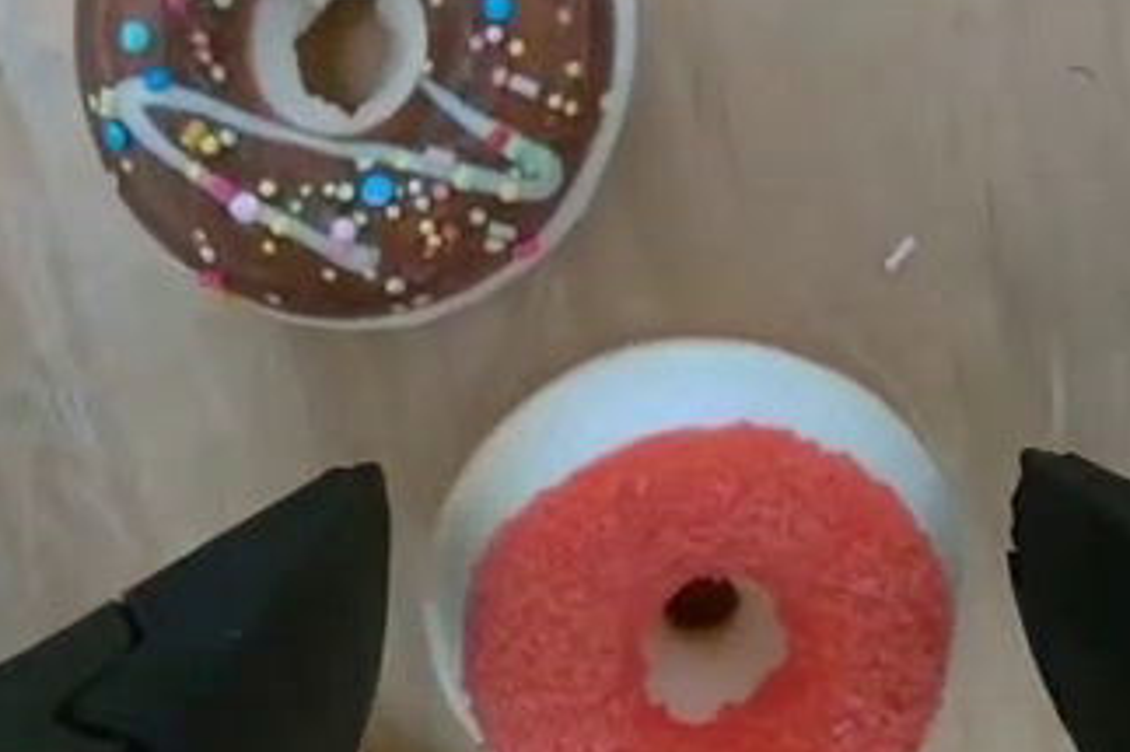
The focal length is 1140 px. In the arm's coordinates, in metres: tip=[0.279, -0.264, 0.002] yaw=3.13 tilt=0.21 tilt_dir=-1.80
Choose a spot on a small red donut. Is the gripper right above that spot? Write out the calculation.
Small red donut: pixel (708, 638)
Spot straight below the gripper: (691, 485)
Error right in the image: about 0.000 m
Error up in the image: about -0.010 m
Image right, in the arm's axes = (cos(yaw), sin(yaw)) = (cos(3.13), sin(3.13)) = (-1.000, 0.012)
Image up, in the arm's axes = (-sin(yaw), cos(yaw)) = (-0.012, -1.000)
Move = error right * image right + error up * image up = 0.000 * (-1.000, 0.012) + (-0.010) * (-0.012, -1.000) = (0.000, 0.010) m
Target = tip + move = (0.279, -0.264) + (0.000, 0.010) = (0.279, -0.254) m
Length of the move = sqrt(0.000^2 + 0.010^2) = 0.010 m
Lined up (within 0.02 m)? 0.010 < 0.02, so yes
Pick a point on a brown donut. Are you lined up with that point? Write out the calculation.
Brown donut: pixel (358, 36)
Spot straight below the gripper: (691, 485)
Error right in the image: about -0.030 m
Error up in the image: about 0.043 m
Image right, in the arm's axes = (cos(yaw), sin(yaw)) = (cos(3.13), sin(3.13)) = (-1.000, 0.012)
Image up, in the arm's axes = (-sin(yaw), cos(yaw)) = (-0.012, -1.000)
Move = error right * image right + error up * image up = -0.030 * (-1.000, 0.012) + 0.043 * (-0.012, -1.000) = (0.029, -0.043) m
Target = tip + move = (0.279, -0.264) + (0.029, -0.043) = (0.308, -0.307) m
Length of the move = sqrt(0.029^2 + (-0.043)^2) = 0.052 m
Lined up (within 0.02 m)? 0.052 >= 0.02, so no
